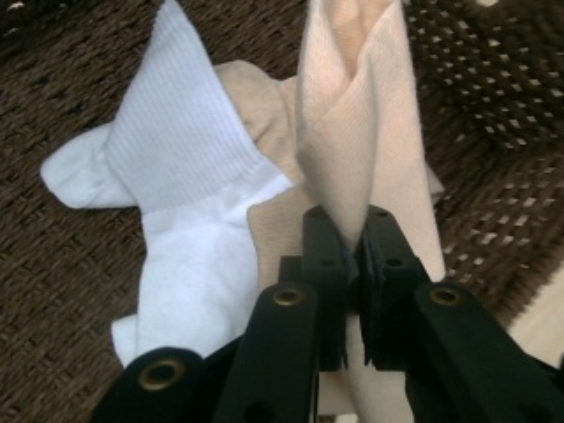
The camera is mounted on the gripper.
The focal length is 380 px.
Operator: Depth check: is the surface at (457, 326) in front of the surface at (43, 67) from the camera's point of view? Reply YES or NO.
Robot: YES
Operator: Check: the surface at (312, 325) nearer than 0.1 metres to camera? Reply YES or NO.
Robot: YES
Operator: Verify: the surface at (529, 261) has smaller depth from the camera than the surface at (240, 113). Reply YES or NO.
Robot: YES
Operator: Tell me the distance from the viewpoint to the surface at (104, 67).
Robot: About 0.225 metres
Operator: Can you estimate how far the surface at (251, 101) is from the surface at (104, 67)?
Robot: About 0.090 metres
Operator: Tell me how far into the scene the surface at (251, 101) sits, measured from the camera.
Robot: About 0.206 metres
